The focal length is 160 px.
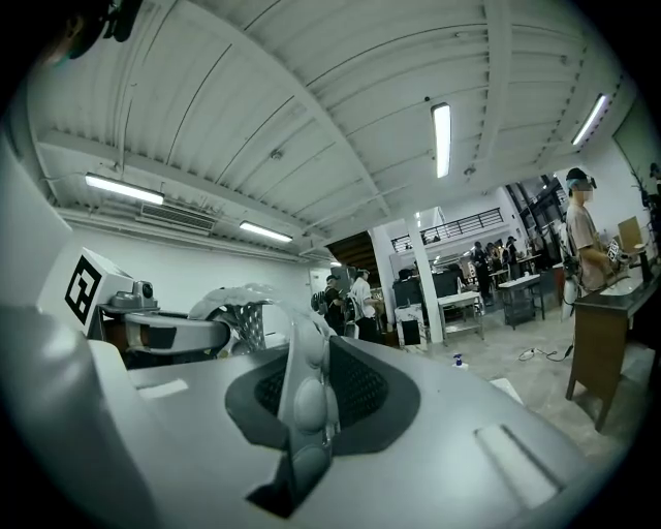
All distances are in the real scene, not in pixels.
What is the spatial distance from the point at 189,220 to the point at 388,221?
13.098ft

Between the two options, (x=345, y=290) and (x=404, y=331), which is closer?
(x=404, y=331)

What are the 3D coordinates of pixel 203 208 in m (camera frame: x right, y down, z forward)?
(-2.180, -0.930, 2.254)

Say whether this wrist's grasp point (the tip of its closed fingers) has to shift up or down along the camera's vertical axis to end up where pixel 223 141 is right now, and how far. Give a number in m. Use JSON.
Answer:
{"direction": "up", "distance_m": 1.381}

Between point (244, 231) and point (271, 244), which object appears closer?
point (244, 231)

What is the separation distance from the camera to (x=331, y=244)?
4.660m

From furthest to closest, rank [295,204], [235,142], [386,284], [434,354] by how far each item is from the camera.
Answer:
[386,284] → [295,204] → [434,354] → [235,142]

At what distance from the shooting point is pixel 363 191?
265.3 cm

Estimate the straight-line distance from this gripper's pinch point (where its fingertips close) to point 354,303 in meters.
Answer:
2.219

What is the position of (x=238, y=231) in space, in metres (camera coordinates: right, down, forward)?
(-2.100, -0.680, 3.336)

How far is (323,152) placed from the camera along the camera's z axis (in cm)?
174.7

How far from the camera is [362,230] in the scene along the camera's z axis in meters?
3.686

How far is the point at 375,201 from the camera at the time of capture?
9.861 feet

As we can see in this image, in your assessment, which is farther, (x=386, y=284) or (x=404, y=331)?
(x=386, y=284)

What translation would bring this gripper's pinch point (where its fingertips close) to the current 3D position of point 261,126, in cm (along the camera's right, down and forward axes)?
(-67.8, -144.6, 114.5)

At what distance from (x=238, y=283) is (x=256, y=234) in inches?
51.76

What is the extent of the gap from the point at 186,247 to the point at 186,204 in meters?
1.137

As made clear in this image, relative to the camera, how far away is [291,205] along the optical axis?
9.025ft

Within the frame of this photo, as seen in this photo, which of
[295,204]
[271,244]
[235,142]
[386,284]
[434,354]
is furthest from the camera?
[271,244]

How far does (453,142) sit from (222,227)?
14.668ft

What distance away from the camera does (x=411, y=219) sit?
119.87 inches

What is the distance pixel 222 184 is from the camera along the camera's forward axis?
6.244ft

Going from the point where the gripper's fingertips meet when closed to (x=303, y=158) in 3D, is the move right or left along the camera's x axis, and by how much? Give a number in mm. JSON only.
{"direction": "left", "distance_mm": 315}

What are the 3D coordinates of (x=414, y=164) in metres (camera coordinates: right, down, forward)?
(1.351, -1.504, 2.037)

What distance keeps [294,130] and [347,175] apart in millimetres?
1051

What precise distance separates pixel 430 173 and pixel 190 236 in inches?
175.91

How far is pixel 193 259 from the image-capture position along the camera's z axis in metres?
2.816
